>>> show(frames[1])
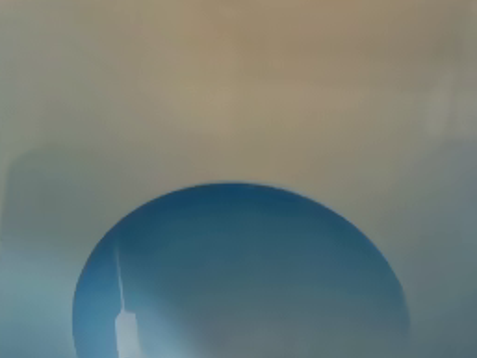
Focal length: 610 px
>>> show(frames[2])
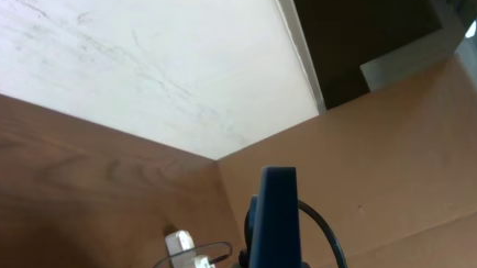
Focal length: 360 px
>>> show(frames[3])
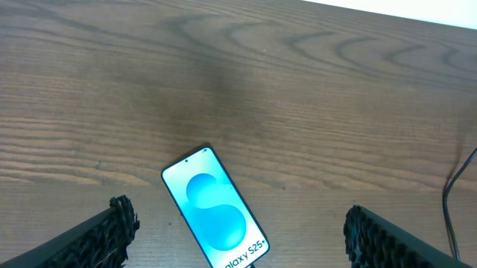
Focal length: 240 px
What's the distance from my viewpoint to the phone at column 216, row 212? Seen from the camera, the phone at column 216, row 212 lies at a depth of 30.9 cm.
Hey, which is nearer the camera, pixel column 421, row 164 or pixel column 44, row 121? Out of pixel column 421, row 164 and pixel column 44, row 121, closest to the camera is pixel column 44, row 121.
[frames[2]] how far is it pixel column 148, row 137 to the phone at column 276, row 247 A straight line from pixel column 148, row 137 to the phone at column 276, row 247 would be 73.8 cm long.
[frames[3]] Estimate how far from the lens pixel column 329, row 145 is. The range from the camera to pixel column 329, row 145 is 37.9 cm.
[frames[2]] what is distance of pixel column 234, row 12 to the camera Seen from the camera, pixel column 234, row 12 lies at a depth of 47.5 cm.
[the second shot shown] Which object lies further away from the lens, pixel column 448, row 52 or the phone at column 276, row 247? Of pixel column 448, row 52 and the phone at column 276, row 247, the more remote from the camera is pixel column 448, row 52.
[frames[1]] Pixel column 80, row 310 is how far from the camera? The distance from the camera to pixel column 80, row 310 is 8.1 cm.
